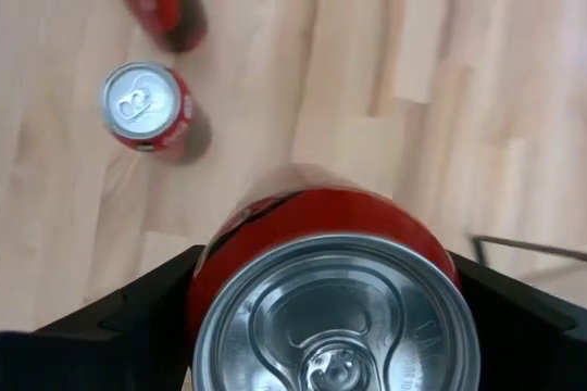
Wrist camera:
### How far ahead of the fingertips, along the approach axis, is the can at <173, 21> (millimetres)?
roughly 241 mm

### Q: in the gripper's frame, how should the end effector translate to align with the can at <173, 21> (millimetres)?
left 107 mm and up 93 mm

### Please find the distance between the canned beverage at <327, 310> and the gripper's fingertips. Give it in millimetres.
roughly 35 mm

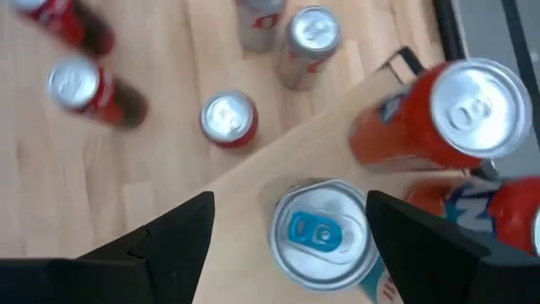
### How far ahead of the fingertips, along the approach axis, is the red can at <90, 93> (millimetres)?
roughly 193 mm

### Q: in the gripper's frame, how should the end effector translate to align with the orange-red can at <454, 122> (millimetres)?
right 88 mm and up 21 mm

